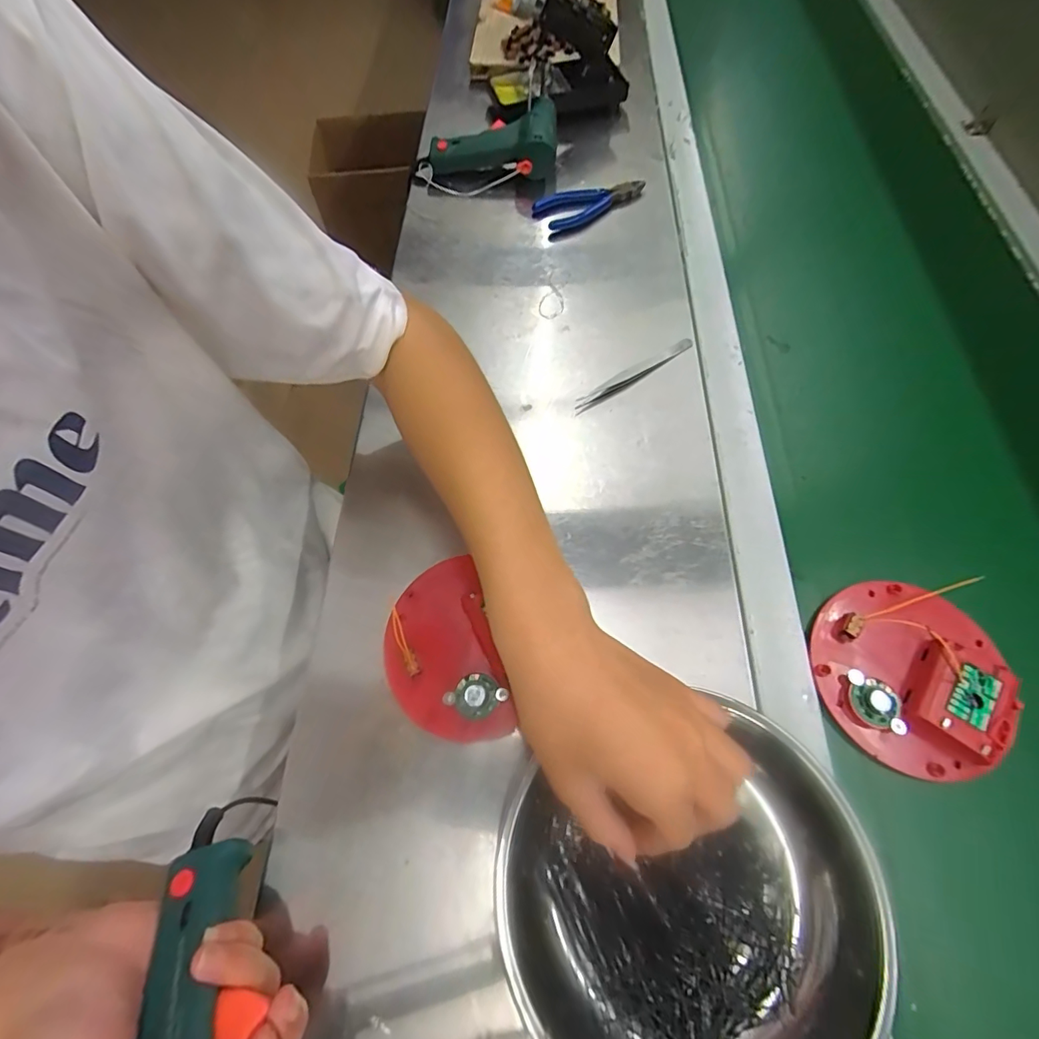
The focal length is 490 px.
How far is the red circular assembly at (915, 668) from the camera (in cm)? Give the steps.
Opposite edges: (813, 680), (1019, 680)
True size across the view ≈ 13.3 cm
Apparent size = 1019 - 813 = 206 px
Distance from the camera = focal length × true size / apparent size = 490 × 13.3 / 206 = 31.6 cm
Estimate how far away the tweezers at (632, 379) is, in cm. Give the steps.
Opposite edges: (574, 409), (692, 341)
True size across the view ≈ 12.3 cm
Apparent size = √((692 - 574)² + (409 - 341)²) = 136 px
Distance from the camera = focal length × true size / apparent size = 490 × 12.3 / 136 = 44.3 cm
